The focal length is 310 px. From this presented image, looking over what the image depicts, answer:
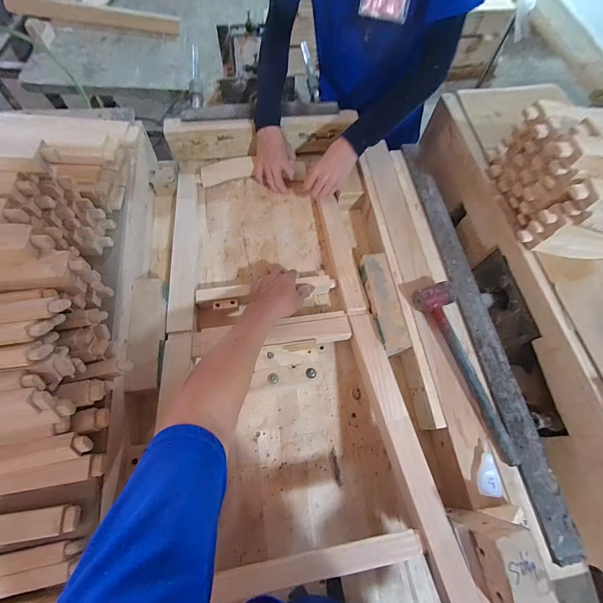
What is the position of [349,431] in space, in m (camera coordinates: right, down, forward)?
(0.090, 0.244, 0.581)

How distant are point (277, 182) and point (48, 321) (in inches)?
22.25

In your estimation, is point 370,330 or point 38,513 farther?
point 370,330

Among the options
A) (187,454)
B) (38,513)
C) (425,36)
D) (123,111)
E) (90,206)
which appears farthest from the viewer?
(123,111)

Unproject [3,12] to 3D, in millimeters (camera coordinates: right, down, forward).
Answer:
(-1329, -1286, 1373)

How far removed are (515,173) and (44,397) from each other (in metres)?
0.842

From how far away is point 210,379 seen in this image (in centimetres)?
39.3

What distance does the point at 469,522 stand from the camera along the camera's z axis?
1.375 feet

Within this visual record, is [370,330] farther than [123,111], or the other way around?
[123,111]

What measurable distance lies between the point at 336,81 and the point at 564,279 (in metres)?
0.722

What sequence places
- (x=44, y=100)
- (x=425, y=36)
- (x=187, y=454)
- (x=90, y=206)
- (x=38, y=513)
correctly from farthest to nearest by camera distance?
(x=44, y=100), (x=425, y=36), (x=90, y=206), (x=38, y=513), (x=187, y=454)

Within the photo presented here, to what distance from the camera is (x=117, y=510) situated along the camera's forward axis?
246 millimetres

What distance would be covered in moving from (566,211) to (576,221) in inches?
0.95

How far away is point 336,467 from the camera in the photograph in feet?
1.814

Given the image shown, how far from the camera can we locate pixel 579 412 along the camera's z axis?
20.32 inches

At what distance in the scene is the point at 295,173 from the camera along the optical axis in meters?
0.786

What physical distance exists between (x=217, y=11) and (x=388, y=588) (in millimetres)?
2042

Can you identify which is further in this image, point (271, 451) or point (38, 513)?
point (271, 451)

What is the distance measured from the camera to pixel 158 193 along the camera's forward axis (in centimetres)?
76.0

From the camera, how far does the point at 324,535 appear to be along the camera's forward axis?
506mm

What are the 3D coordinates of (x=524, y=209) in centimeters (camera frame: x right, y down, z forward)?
(41.9, -17.3, 57.8)

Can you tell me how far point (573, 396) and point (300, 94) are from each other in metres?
1.092

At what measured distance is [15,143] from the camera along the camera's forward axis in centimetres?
56.7
